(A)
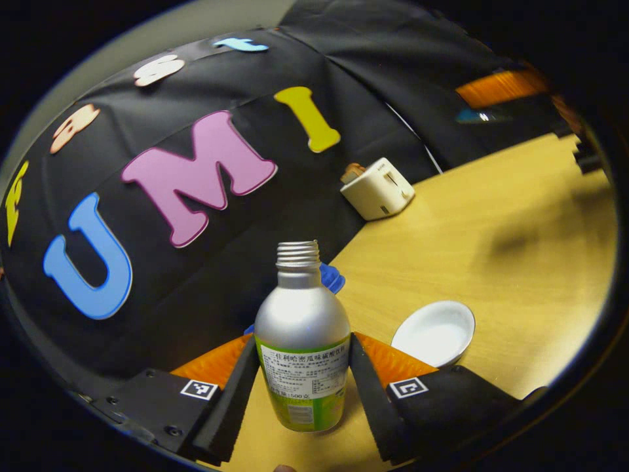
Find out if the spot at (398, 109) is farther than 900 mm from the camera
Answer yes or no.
no
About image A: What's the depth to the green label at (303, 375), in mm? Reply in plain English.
I'd estimate 88 mm.
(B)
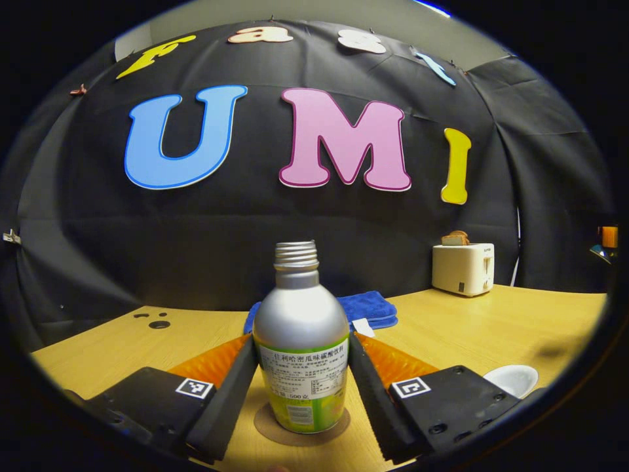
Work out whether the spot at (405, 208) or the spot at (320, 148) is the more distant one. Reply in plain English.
The spot at (405, 208) is further.
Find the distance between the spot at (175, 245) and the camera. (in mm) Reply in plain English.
Estimated at 439 mm.
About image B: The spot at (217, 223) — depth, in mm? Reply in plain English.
Roughly 453 mm.
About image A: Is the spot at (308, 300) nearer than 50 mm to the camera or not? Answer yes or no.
no
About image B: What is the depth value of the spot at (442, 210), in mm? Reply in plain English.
Depth: 597 mm.
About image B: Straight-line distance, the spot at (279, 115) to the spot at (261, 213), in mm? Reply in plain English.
Somewhere around 290 mm.
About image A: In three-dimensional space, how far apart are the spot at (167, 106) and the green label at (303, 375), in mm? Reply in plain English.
roughly 732 mm
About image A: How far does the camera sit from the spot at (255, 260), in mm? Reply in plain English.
The camera is 524 mm from the spot at (255, 260).
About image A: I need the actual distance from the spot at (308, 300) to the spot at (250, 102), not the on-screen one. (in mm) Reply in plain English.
That's roughly 662 mm.
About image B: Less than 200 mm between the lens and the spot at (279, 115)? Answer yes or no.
no
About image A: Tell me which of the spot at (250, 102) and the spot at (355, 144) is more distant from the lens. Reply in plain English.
The spot at (355, 144).
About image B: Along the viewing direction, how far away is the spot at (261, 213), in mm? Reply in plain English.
Looks like 473 mm.
